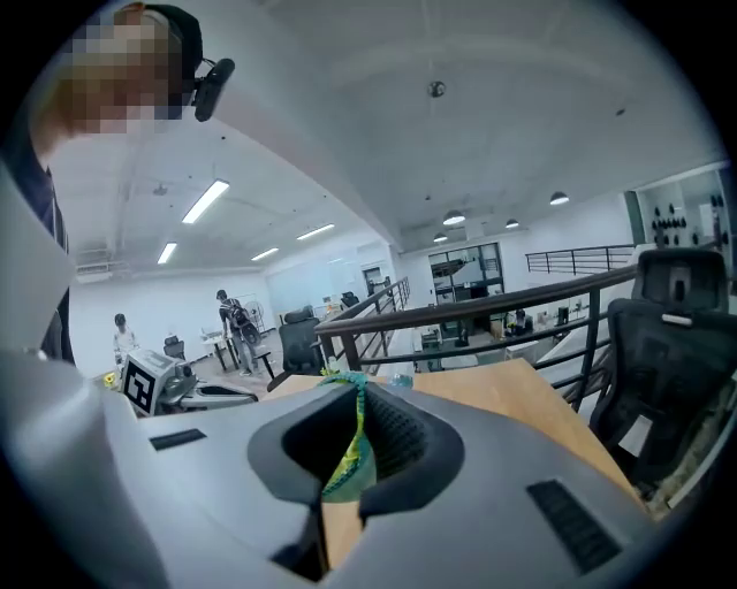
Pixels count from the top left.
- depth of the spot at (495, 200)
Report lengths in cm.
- Somewhere near 496.6cm.
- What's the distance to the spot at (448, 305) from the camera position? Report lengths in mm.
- Looks like 772mm.
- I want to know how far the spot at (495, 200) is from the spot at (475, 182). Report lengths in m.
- Looks like 2.047m.
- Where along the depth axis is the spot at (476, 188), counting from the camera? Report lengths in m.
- I'd estimate 4.177m.
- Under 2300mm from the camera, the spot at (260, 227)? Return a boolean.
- false
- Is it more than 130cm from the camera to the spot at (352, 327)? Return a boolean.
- false
